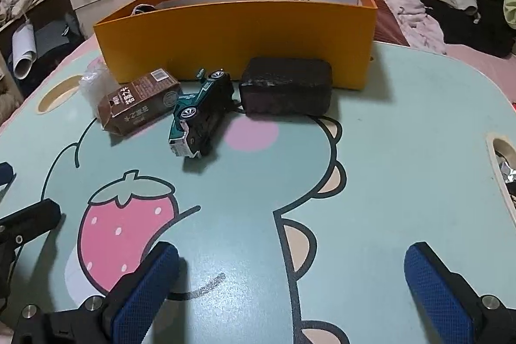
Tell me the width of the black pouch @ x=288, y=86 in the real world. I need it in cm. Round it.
6
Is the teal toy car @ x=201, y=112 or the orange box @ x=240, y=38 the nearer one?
teal toy car
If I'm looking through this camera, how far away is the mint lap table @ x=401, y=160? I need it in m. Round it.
0.15
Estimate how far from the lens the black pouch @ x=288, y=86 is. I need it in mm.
156
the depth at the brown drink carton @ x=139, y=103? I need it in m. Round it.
0.16
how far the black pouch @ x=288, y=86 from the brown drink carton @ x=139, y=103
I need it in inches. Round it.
4
